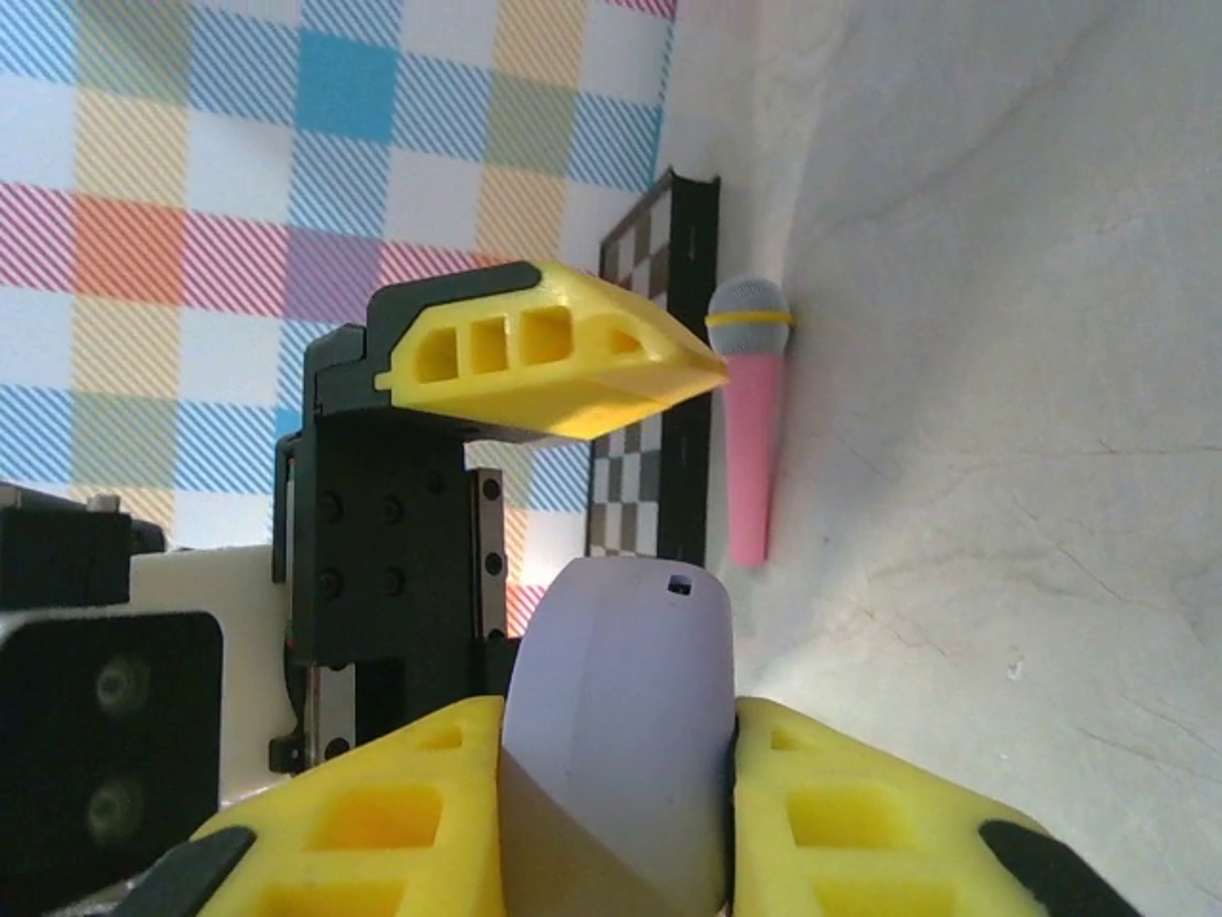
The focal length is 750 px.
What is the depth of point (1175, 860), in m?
0.23
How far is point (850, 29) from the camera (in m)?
0.43
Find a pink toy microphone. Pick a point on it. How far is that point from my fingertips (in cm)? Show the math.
Where the fingertips would meet: at (614, 744), depth ≈ 9.3 cm
Pink toy microphone: at (749, 319), depth ≈ 44.7 cm
Ahead = object depth − fingertip depth = 44.7 − 9.3 = 35.4 cm
Right of the fingertips ≈ 8.6 cm
Down from the fingertips ≈ -11.9 cm
Straight-line distance = √(ahead² + right² + down²) = √(35.4² + 8.6² + (-11.9)²) = 38.3 cm
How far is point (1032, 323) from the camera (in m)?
0.30
